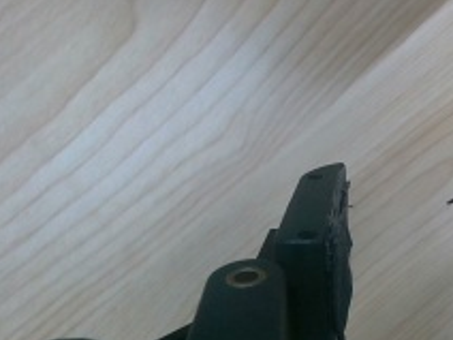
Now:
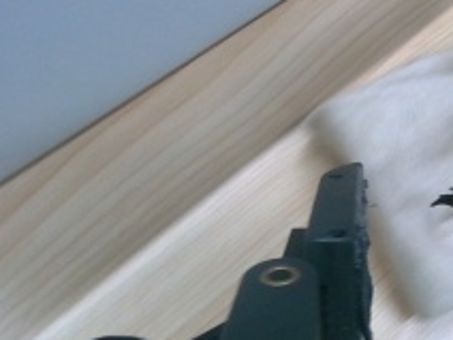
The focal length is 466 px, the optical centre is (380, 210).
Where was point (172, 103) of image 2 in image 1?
out of view
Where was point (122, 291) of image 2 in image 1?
out of view
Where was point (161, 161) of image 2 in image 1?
out of view
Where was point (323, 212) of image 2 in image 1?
on the gripper
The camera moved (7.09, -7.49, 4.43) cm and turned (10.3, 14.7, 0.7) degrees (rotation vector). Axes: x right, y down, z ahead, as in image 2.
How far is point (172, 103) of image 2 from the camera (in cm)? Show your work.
Same point in image 1: out of view, so can't triangulate
Depth: about 17.0 cm
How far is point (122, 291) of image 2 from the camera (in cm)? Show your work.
Same point in image 1: out of view, so can't triangulate
Depth: about 15.1 cm
